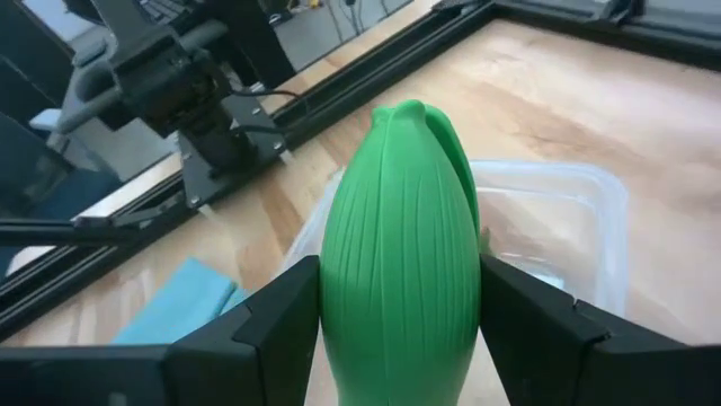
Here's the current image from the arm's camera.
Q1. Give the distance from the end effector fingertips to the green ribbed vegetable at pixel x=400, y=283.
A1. Approximately 0.027 meters.

